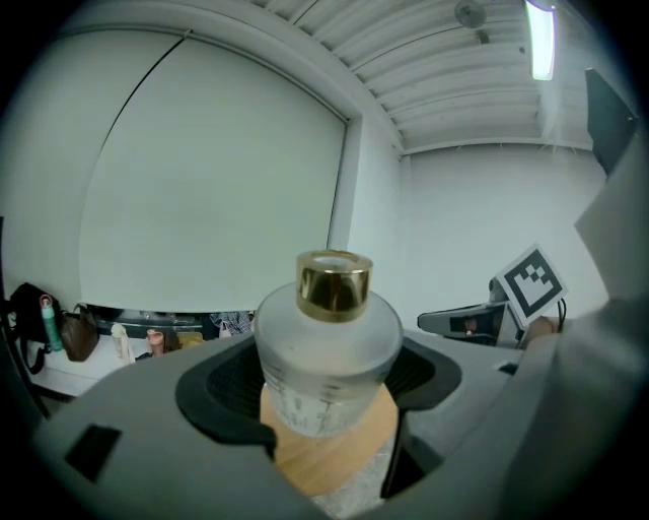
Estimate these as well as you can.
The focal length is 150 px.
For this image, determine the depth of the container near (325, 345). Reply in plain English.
Relative to the camera, the container near (325, 345) sits at a depth of 2.8 in.
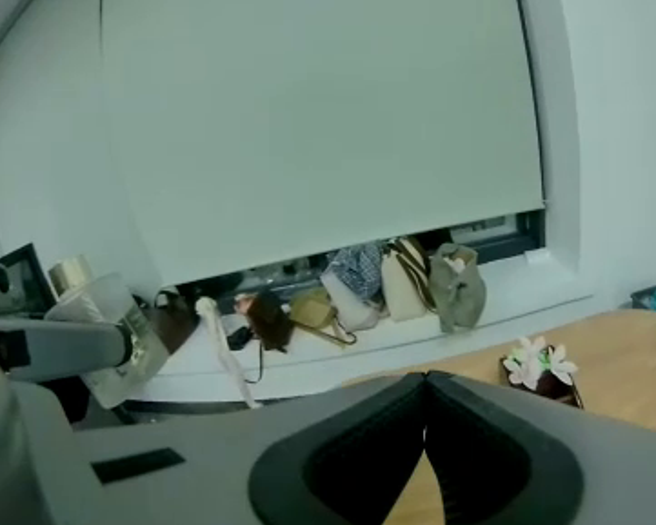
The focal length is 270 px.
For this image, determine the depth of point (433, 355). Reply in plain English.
Relative to the camera, point (433, 355) sits at a depth of 33.7 in.
